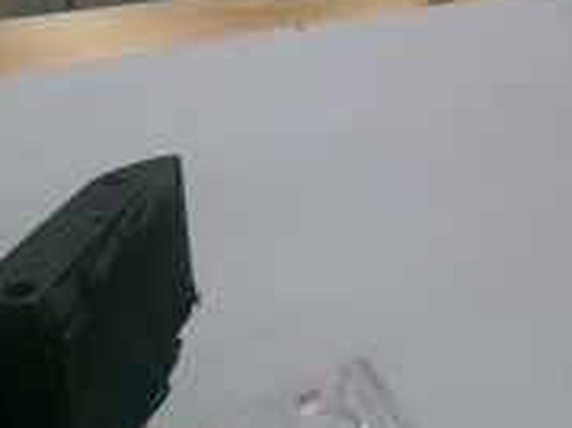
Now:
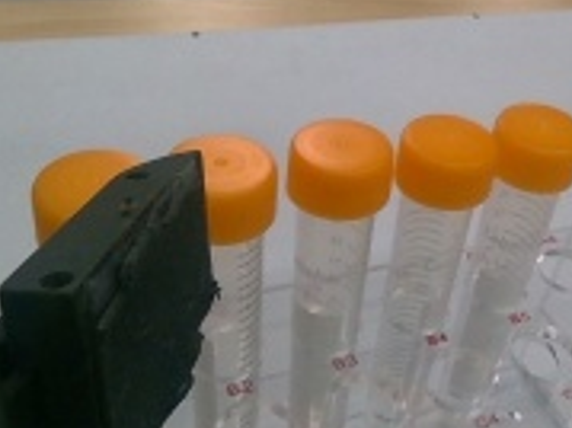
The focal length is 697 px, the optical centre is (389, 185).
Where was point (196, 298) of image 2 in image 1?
on the gripper
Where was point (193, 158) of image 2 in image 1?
on the gripper
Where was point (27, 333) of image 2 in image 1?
on the gripper
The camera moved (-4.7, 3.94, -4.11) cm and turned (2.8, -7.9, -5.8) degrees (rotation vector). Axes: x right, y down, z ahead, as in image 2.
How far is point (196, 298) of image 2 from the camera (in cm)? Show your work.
Same point in image 1: it moves with the camera, so can't triangulate
Depth ≈ 8.7 cm
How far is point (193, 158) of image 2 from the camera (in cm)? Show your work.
Same point in image 1: it moves with the camera, so can't triangulate
Depth ≈ 8.9 cm
